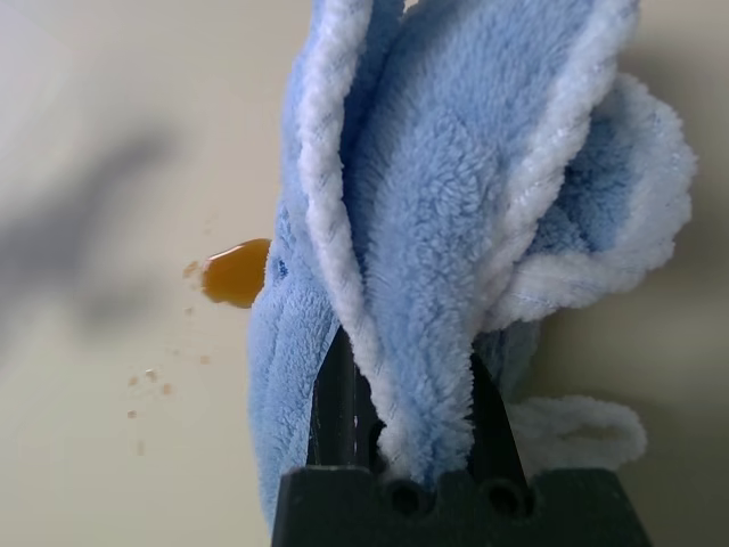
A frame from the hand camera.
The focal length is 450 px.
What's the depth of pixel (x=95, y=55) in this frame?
About 314 millimeters
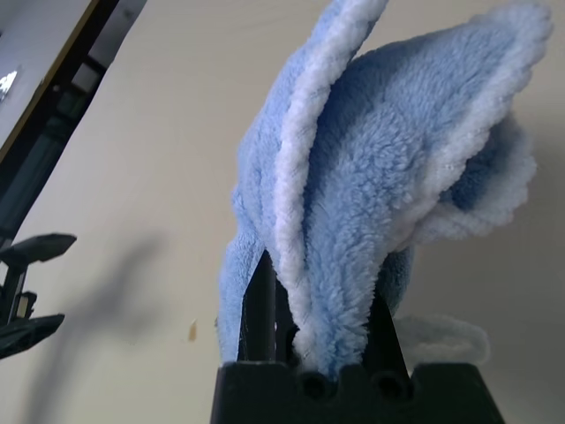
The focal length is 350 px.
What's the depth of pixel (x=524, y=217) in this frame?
About 195 millimeters
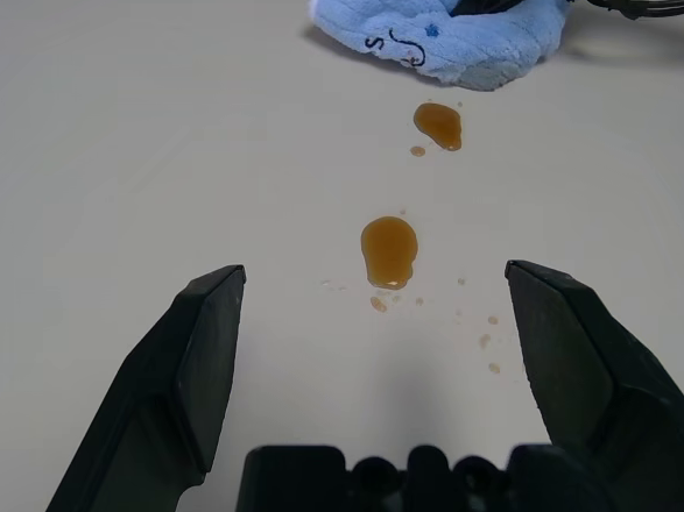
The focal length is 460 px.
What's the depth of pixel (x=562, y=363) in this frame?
About 93 millimeters
